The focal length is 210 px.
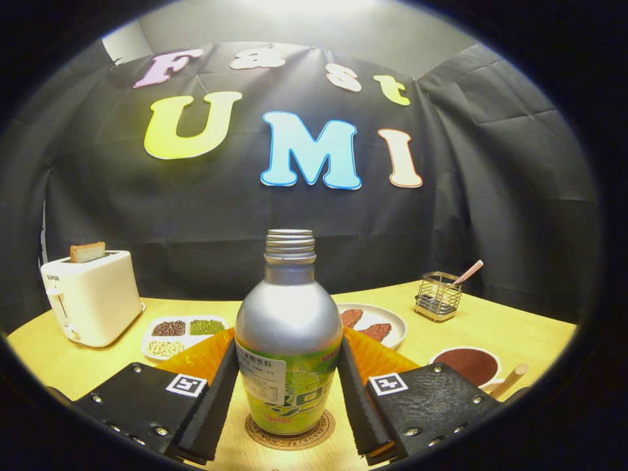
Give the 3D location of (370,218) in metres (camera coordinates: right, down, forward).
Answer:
(0.182, -0.064, 0.672)

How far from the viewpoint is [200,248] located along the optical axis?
1.616ft

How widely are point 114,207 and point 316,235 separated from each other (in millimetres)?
599

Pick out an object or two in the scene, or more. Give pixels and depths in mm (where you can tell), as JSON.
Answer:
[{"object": "round coaster", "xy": [290, 443]}, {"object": "toaster", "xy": [90, 297]}, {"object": "uncapped metal bottle", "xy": [288, 347], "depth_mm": 87}, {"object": "table", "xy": [519, 327]}]

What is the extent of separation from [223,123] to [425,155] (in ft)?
2.672

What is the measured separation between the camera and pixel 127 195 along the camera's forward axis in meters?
0.414

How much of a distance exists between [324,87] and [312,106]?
0.528 ft

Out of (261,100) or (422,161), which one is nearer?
(261,100)

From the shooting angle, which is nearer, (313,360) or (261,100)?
(313,360)

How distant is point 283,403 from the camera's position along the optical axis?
88 mm

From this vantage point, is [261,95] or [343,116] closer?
[261,95]

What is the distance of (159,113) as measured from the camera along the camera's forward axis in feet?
1.424

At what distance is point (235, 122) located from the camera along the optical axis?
0.523m

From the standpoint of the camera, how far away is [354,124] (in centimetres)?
67.0

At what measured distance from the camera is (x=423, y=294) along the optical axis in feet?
1.456

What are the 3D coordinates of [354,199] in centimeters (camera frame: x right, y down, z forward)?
(12.9, -12.9, 65.2)

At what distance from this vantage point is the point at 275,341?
0.087m

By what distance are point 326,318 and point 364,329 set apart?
29.4cm
